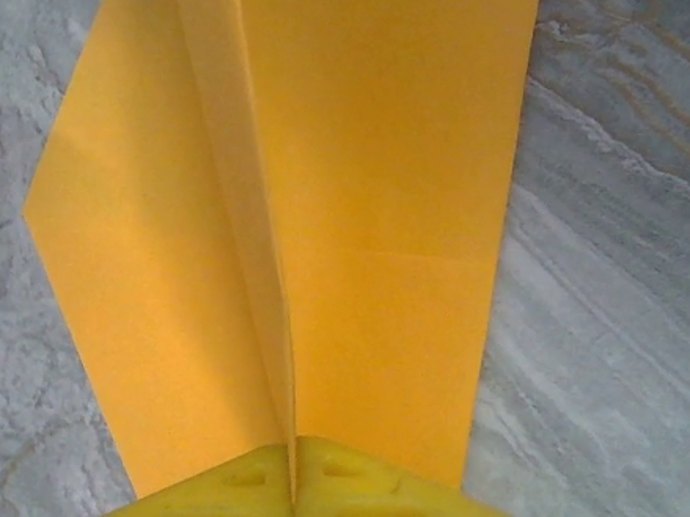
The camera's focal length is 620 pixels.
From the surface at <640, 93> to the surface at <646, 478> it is 0.060 m.
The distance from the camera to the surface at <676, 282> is 0.095 m.
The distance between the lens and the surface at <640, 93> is 0.104 m.
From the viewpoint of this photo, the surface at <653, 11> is 0.107 m away.
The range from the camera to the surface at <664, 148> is 0.100 m.
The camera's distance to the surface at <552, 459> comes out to 0.091 m.
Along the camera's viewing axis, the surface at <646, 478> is 0.088 m out.
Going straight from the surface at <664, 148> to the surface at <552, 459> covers 0.051 m.
